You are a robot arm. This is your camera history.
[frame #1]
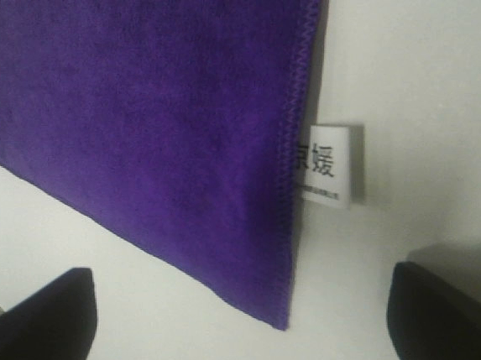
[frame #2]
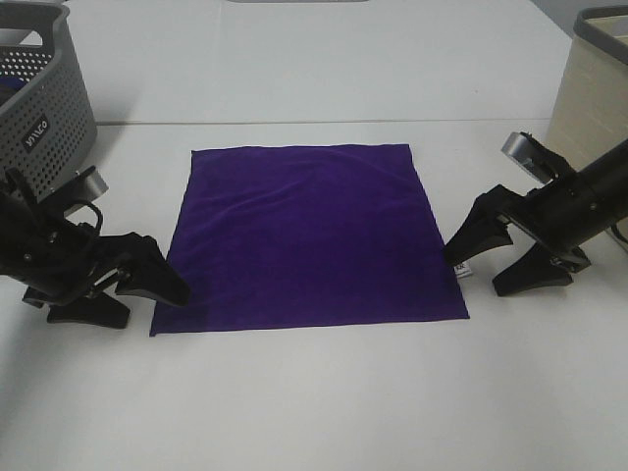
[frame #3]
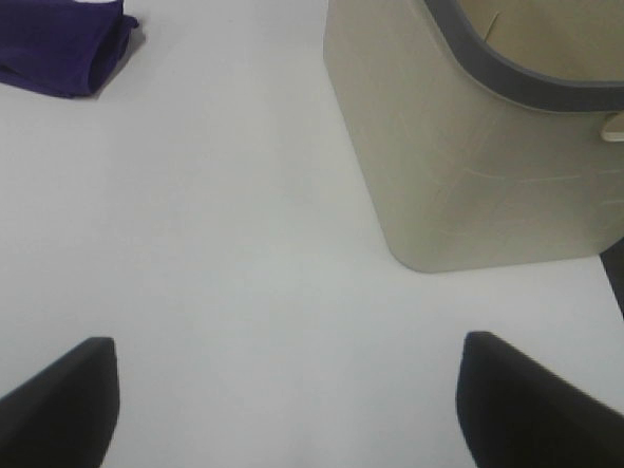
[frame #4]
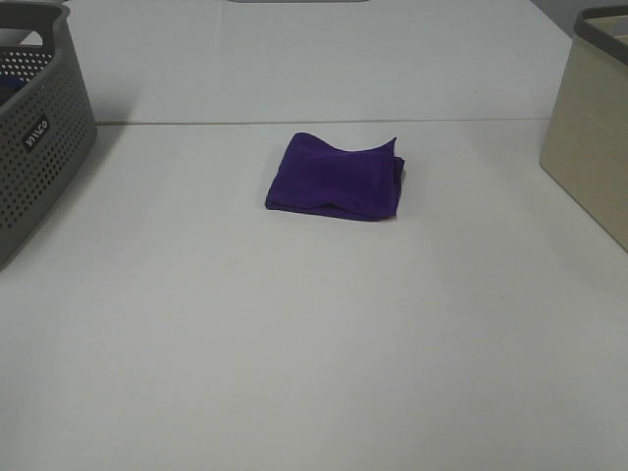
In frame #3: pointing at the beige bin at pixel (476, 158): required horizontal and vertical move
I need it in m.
0.113 m to the right, 0.005 m up
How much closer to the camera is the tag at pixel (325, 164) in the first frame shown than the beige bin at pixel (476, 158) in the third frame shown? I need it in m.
0.178 m
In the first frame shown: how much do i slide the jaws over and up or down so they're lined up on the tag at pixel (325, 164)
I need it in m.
0.025 m to the right, 0.034 m up
